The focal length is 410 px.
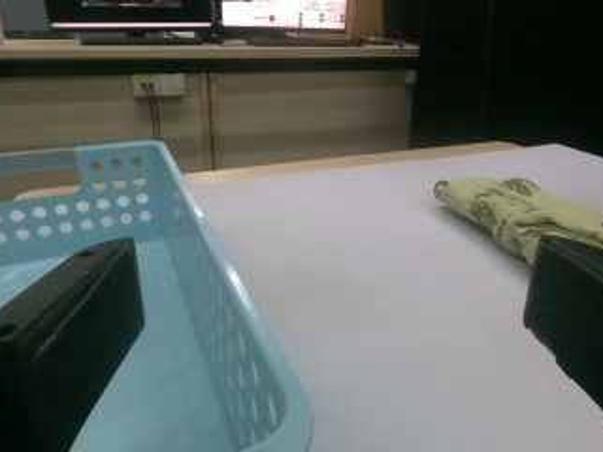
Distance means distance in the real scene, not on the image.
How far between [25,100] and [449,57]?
1355 mm

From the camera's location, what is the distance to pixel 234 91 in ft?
4.889

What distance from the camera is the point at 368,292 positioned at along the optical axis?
11.47 inches

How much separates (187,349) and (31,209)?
0.175 meters

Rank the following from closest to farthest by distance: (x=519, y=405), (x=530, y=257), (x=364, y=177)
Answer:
1. (x=519, y=405)
2. (x=530, y=257)
3. (x=364, y=177)

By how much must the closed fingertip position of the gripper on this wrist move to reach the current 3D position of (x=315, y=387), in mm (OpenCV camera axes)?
(0, 78, 102)

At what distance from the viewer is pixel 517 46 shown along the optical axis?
4.340 ft

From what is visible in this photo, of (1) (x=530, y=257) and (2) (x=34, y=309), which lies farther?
(1) (x=530, y=257)

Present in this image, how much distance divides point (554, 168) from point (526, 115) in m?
0.891

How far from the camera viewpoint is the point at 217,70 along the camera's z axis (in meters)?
1.081

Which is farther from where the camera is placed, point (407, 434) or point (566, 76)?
point (566, 76)

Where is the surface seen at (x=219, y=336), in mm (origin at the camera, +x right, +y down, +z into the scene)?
(-37, 49, 182)

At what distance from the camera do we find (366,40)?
6.130ft

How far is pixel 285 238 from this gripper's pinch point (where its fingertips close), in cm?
24.5

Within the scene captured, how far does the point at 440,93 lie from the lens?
144.4 centimetres

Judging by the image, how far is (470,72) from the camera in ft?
4.660

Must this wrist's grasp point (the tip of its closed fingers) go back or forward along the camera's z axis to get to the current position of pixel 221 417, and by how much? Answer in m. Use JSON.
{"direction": "forward", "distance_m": 0.080}

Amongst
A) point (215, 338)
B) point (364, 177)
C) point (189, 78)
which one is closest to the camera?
point (215, 338)

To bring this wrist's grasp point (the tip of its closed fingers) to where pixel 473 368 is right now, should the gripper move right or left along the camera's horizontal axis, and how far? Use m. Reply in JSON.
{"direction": "right", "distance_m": 0.089}

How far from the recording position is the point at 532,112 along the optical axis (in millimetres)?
1302

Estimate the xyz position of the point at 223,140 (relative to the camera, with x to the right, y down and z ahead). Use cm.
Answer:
(-30.0, -32.8, 155.1)

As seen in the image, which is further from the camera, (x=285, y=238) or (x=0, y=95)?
(x=0, y=95)

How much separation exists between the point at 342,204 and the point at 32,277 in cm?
28.2

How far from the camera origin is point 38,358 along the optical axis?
0.059 meters

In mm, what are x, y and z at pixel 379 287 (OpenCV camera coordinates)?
(57, 45, 298)

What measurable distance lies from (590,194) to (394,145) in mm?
1492

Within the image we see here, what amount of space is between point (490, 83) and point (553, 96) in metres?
0.269
